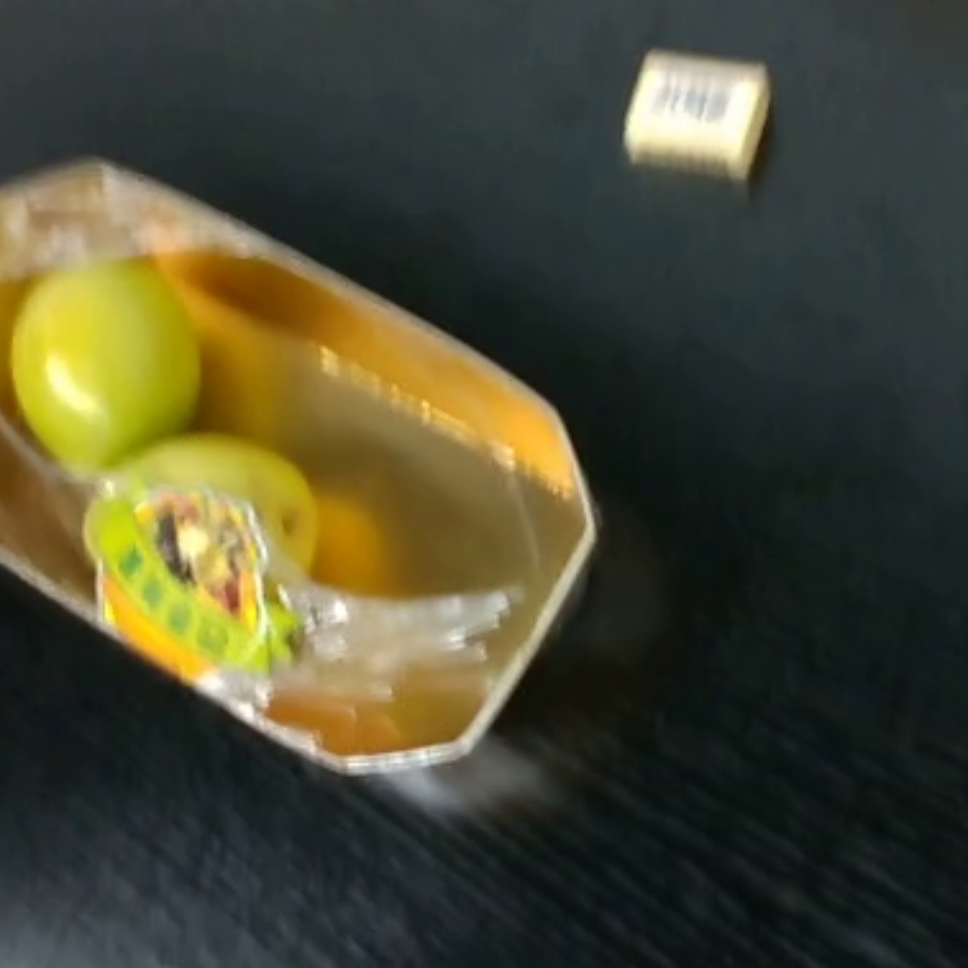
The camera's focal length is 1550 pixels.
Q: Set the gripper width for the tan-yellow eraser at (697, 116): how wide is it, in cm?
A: Around 4 cm.
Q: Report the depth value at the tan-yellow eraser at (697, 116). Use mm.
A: Around 412 mm.
